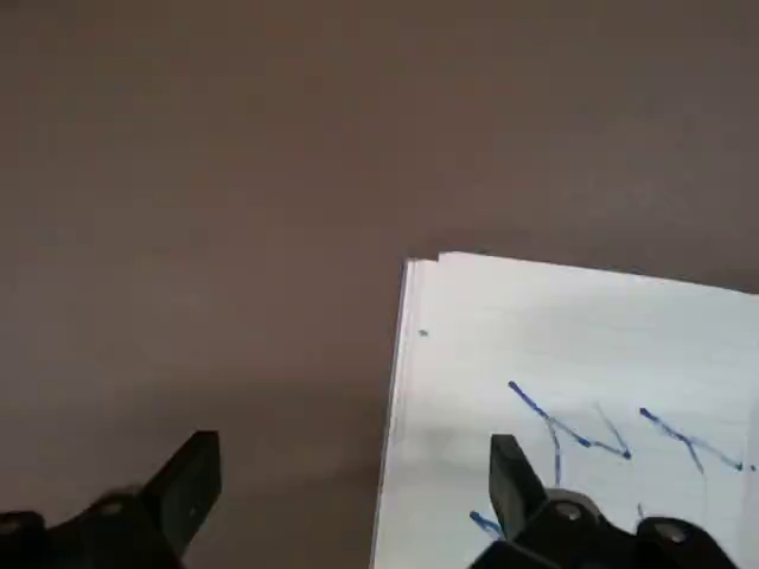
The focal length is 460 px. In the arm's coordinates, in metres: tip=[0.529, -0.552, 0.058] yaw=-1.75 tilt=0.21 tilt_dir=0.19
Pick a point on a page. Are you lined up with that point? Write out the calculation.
Page: at (593, 356)
Where the gripper would land: (377, 405)
Error right in the image ≈ 0.096 m
Error up in the image ≈ 0.025 m
Image right, in the arm's axes = (cos(yaw), sin(yaw)) = (cos(-1.75), sin(-1.75)) = (-0.178, -0.984)
Image up, in the arm's axes = (-sin(yaw), cos(yaw)) = (0.984, -0.178)
Move = error right · image right + error up · image up = 0.096 · (-0.178, -0.984) + 0.025 · (0.984, -0.178) = (0.008, -0.099) m
Target = tip + move = (0.529, -0.552) + (0.008, -0.099) = (0.537, -0.651) m
Distance to move = √(0.008² + (-0.099)²) = 0.099 m
Lined up (within 0.02 m)? 0.099 ≥ 0.02, so no
